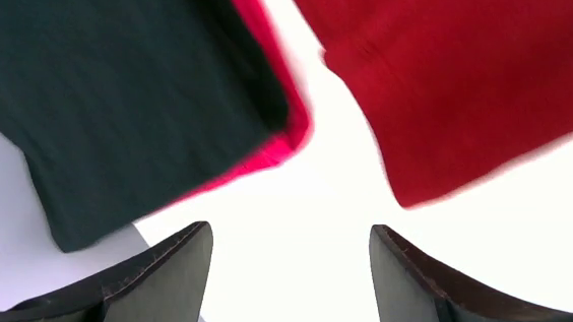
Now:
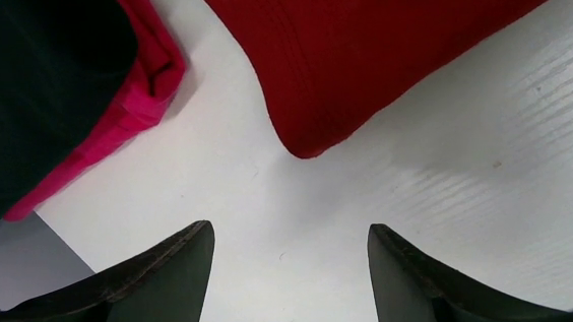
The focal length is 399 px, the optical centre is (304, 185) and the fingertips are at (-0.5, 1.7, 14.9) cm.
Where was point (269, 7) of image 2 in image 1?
[396, 93]
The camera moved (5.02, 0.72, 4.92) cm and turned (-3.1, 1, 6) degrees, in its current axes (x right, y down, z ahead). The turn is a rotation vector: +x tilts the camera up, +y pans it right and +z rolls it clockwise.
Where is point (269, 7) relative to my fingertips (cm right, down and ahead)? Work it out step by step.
Same point in image 1: (396, 93)
Lens distortion: small
With the camera's turn undone = (396, 93) rotated by (3.1, -1, -6) degrees = (379, 61)
Disparity in x = 379 - 269 = 110 px
Pixels from centre = 379 - 304 = 75 px
Depth = (focal length * move right - pixels from centre * move ahead) / disparity = (399 * 5.02 - 75 * 4.92) / 110 = (2002.98 - 369) / 110 = 1633.98 / 110 = 14.9 cm
Right of the camera = (x - centre x) * depth / focal length = (269 - 304) * 14.9 / 399 = -1.3 cm
Down from the camera = (y - centre y) * depth / focal length = (7 - 185) * 14.9 / 399 = -6.6 cm
Offset = (right, down, depth) - fingertips = (-1.3, -6.6, 14.9) - (-0.5, 1.7, 14.9) = (-0.8, -8.3, 0.0) cm
Between the fingers? no
